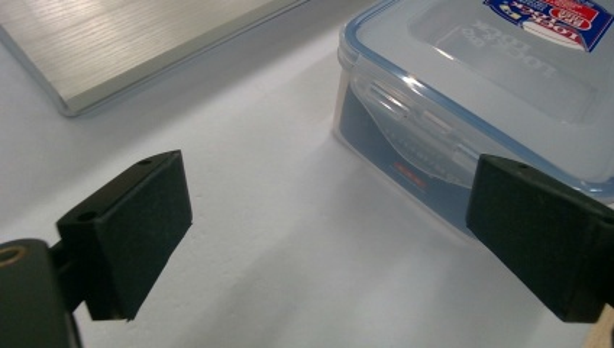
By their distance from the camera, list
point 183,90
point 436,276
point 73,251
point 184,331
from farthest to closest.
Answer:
1. point 183,90
2. point 436,276
3. point 184,331
4. point 73,251

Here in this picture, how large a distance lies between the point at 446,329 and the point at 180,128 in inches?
6.89

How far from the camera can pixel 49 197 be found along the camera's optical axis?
6.26 inches

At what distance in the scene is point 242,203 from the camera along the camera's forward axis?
0.164 m

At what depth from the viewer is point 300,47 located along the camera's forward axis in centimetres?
23.6

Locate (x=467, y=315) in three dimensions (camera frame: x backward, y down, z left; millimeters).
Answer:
(-142, 64, -73)

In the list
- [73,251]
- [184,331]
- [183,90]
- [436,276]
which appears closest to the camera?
[73,251]

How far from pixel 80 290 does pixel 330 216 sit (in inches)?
4.53

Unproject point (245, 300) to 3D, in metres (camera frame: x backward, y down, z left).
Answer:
(-0.138, 0.056, 0.027)

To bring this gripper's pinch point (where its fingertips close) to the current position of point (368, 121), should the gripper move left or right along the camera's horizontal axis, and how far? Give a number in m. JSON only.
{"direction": "right", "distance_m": 0.022}

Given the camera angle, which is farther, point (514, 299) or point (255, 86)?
point (255, 86)

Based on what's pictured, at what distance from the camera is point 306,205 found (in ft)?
0.546

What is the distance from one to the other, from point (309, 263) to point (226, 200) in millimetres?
54

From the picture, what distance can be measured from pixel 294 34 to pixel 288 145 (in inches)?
4.27

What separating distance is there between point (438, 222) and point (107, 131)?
0.637ft

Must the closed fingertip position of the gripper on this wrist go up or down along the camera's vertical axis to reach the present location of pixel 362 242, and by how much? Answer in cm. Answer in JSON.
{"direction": "down", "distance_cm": 3.2}

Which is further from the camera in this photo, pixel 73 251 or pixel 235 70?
pixel 235 70

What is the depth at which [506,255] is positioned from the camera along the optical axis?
0.084 meters

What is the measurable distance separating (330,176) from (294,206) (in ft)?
0.092

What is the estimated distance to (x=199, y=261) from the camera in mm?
146

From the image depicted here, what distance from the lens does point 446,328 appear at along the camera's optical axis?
5.43 inches

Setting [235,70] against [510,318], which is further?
[235,70]

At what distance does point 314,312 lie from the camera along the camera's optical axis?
0.452 feet

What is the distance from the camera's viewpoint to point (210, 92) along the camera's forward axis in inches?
8.08

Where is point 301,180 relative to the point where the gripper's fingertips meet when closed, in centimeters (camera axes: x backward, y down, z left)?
(-6.3, 0.1, 1.3)

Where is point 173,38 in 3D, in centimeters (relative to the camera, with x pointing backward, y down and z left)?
(-21.0, -9.1, 9.0)

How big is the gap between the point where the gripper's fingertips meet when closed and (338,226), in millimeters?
56
